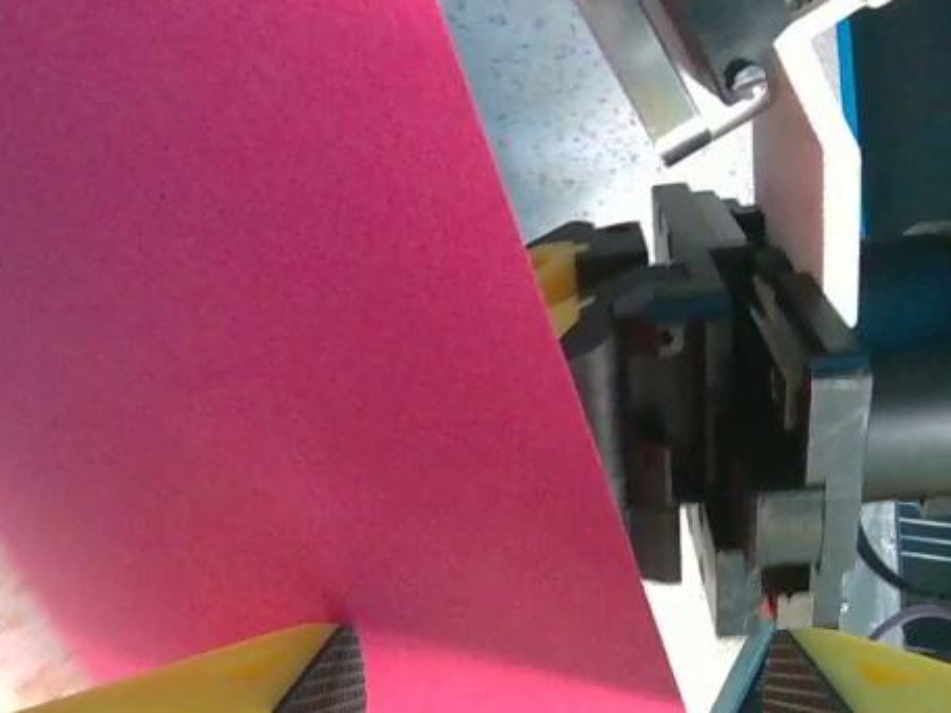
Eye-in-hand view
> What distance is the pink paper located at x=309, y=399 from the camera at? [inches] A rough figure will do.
The distance from the camera to the pink paper located at x=309, y=399 is 3 inches.
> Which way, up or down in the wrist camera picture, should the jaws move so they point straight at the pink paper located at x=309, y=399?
As shown by the wrist cam, the gripper reaches the pink paper located at x=309, y=399 in aim by moving up.
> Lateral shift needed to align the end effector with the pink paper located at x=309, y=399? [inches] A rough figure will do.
In the left-right direction, the pink paper located at x=309, y=399 is displaced from the claw by 1 inch left.
